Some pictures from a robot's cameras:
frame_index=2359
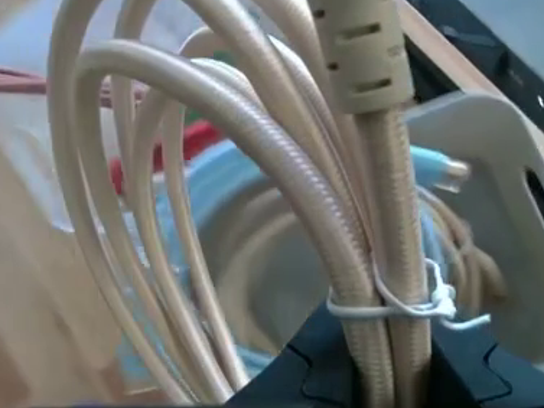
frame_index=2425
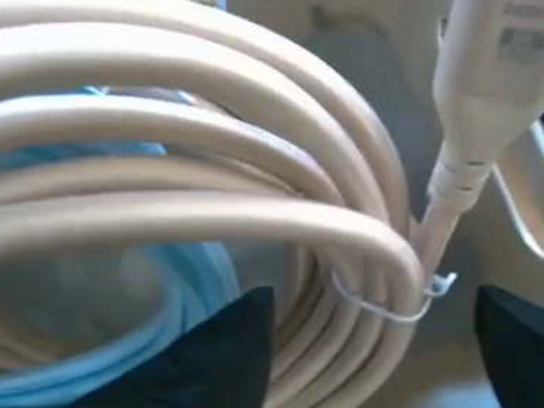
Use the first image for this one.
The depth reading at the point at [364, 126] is 7 centimetres.
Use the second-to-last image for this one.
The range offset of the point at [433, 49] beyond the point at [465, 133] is 6 centimetres.
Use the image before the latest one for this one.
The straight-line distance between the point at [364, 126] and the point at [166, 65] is 4 centimetres.
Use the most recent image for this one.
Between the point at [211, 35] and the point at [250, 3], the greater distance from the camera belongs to the point at [250, 3].
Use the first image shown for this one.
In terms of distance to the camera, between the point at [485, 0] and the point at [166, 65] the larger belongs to the point at [485, 0].
